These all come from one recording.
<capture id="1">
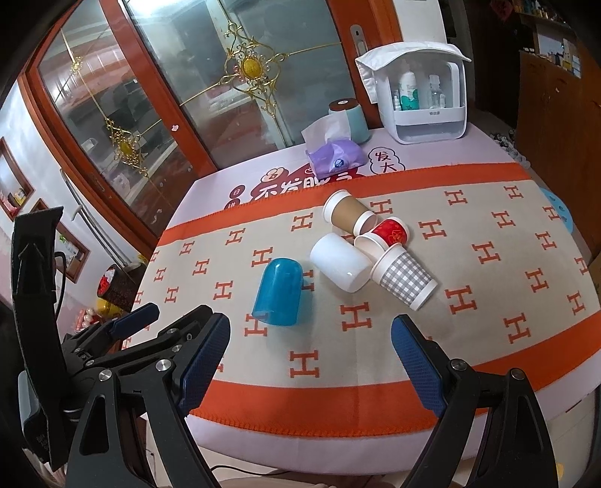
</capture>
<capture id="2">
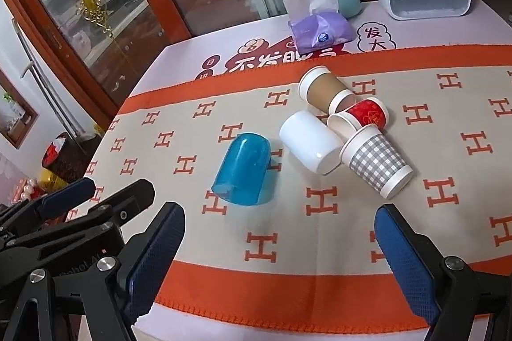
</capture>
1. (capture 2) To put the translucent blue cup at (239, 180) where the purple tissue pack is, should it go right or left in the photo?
right
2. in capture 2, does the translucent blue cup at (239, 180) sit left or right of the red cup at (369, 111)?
left
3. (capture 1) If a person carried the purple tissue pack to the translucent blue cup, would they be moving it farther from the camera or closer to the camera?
closer
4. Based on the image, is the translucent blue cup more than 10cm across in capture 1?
no
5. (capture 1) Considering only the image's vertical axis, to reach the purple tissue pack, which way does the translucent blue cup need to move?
up
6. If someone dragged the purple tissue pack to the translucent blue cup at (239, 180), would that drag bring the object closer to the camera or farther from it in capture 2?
closer
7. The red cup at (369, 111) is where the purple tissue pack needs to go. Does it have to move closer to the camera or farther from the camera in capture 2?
closer
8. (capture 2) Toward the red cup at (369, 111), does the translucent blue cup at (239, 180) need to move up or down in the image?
up
